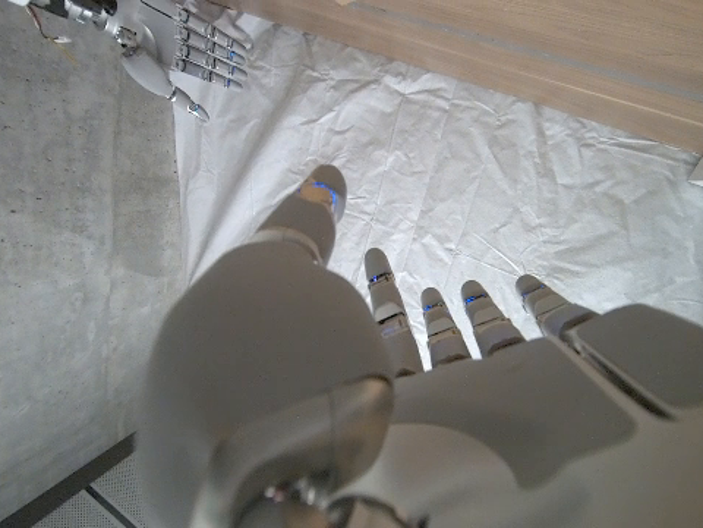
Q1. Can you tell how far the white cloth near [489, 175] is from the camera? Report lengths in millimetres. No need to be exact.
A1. 741

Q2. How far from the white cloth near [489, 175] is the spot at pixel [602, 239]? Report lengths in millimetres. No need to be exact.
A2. 267

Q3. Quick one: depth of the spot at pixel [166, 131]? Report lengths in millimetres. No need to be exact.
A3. 1124

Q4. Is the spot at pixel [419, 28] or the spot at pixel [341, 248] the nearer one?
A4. spot at pixel [419, 28]

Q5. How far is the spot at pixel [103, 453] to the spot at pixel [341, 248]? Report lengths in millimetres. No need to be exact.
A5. 1308

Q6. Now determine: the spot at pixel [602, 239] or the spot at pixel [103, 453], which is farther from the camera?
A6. spot at pixel [103, 453]

